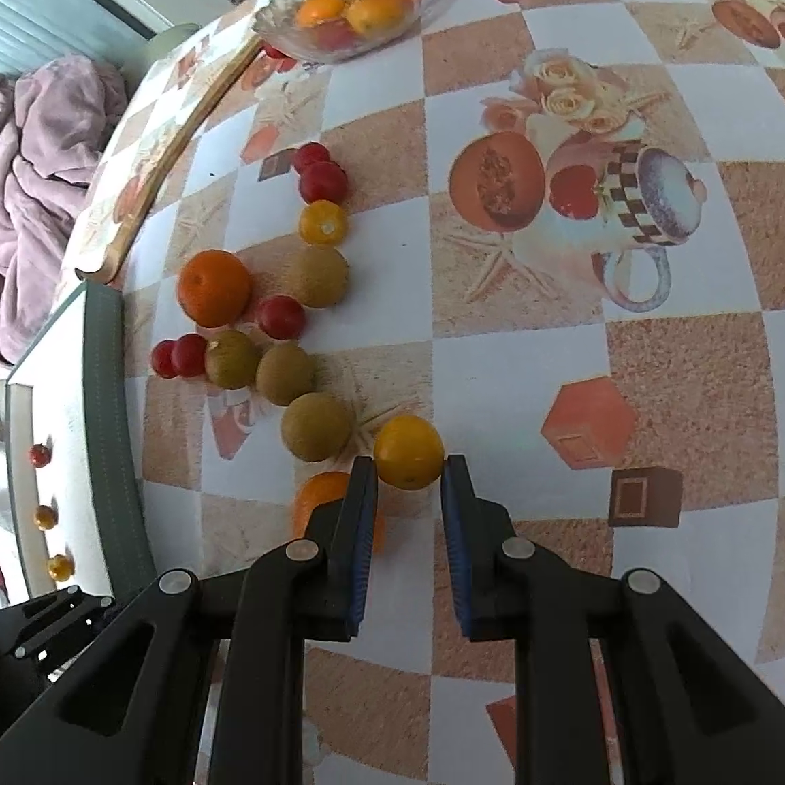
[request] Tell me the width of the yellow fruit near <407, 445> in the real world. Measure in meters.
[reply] about 0.020 m
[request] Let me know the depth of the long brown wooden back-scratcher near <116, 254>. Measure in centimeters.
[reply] about 28.0 cm
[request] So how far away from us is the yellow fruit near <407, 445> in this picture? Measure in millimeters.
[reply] about 117 mm
